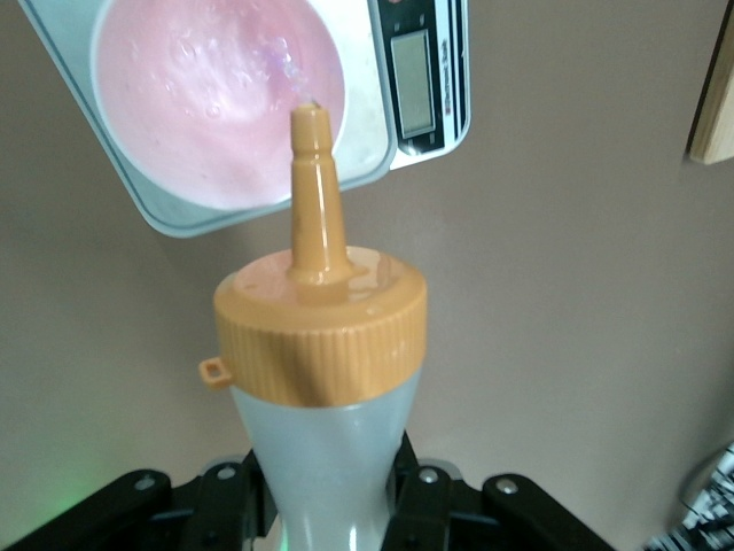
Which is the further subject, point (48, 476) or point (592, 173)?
point (48, 476)

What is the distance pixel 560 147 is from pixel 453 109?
11.0 cm

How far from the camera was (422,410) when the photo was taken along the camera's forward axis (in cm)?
47.4

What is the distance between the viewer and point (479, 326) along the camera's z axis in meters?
0.422

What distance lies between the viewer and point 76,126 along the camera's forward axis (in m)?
0.238

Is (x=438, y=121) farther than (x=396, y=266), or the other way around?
(x=438, y=121)

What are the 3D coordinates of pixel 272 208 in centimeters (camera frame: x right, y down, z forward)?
(-5.8, -4.1, 26.2)

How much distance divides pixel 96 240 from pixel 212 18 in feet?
0.534

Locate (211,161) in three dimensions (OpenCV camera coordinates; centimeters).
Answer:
(-7.8, -5.7, 21.7)

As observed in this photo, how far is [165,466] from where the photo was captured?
41.9 cm

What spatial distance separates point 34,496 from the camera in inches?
15.54

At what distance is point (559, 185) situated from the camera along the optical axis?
0.350 meters

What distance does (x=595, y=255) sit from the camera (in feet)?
1.342

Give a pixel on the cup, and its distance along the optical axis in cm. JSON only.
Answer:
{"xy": [217, 105], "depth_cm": 20.7}

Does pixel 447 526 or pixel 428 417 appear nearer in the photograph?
pixel 447 526

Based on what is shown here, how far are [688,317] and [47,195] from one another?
0.622 meters

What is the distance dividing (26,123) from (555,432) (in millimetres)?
623

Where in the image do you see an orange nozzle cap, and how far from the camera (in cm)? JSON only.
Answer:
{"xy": [320, 333], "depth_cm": 8.9}

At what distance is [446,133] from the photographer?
10.89 inches
